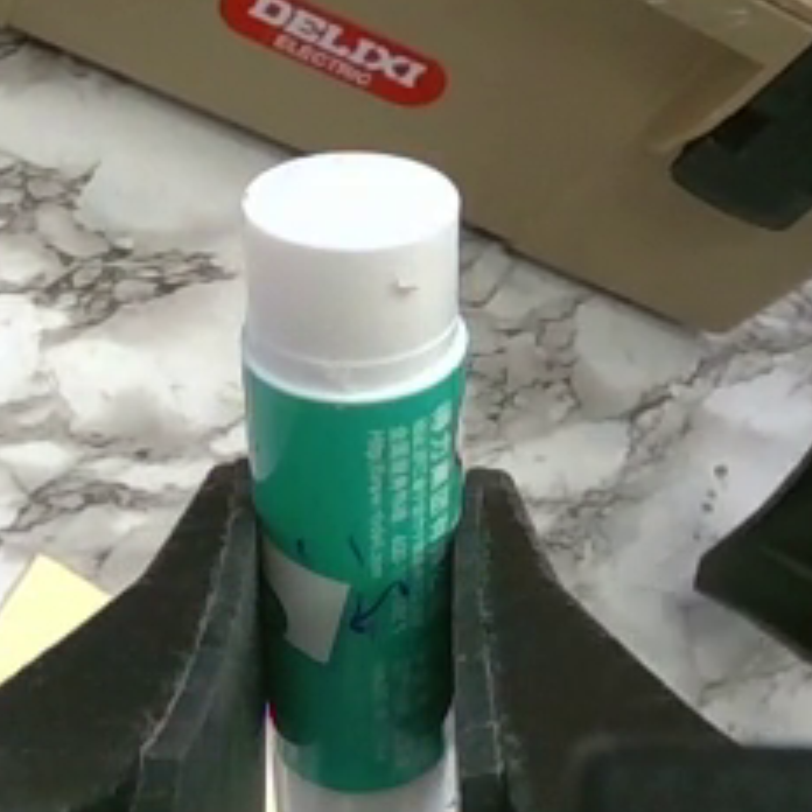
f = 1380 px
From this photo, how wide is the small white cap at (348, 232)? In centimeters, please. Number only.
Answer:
1.6
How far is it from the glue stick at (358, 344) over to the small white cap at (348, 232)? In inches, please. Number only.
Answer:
0.3
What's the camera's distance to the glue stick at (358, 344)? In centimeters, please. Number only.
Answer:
10.7
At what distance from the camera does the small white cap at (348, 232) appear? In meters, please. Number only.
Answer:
0.105
